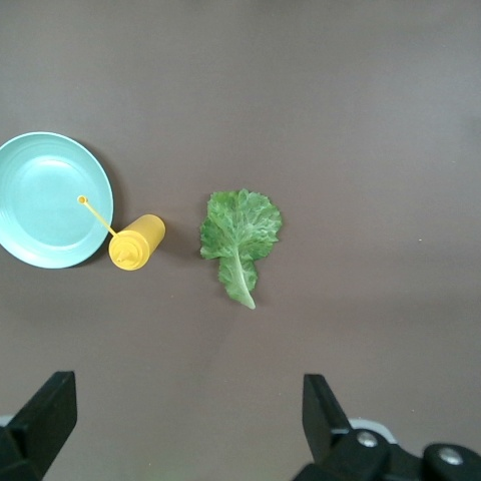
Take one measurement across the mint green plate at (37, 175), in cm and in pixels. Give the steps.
True span ≈ 19.6 cm
Edge pixels: (47, 132), (47, 267)
Apparent span = 267 − 132 = 135 px
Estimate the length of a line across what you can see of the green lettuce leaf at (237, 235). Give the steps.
True span ≈ 13.8 cm
Edge pixels: (222, 281), (253, 192)
Apparent span = √((253 − 222)² + (281 − 192)²) = 94 px
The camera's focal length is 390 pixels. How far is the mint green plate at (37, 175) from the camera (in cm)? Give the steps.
Distance = focal length × true span / apparent span = 390 × 19.6 / 135 = 56.6 cm
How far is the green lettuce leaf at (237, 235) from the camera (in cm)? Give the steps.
Distance = focal length × true span / apparent span = 390 × 13.8 / 94 = 57.3 cm
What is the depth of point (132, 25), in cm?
52.9
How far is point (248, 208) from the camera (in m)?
0.560
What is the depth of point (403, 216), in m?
0.560
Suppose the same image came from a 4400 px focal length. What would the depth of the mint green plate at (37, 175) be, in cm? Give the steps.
Distance = focal length × true span / apparent span = 4400 × 19.6 / 135 = 638.8 cm
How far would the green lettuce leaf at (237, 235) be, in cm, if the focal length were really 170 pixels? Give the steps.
Distance = focal length × true span / apparent span = 170 × 13.8 / 94 = 25.0 cm
